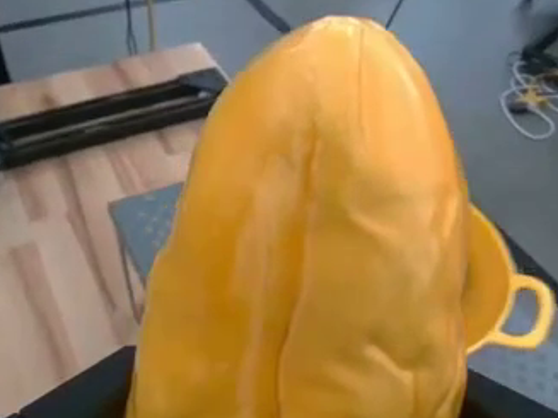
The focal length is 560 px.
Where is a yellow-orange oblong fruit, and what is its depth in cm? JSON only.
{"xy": [301, 372], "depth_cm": 6.6}
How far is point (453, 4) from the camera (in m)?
2.837
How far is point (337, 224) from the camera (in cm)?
6.6
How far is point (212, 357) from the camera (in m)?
0.068
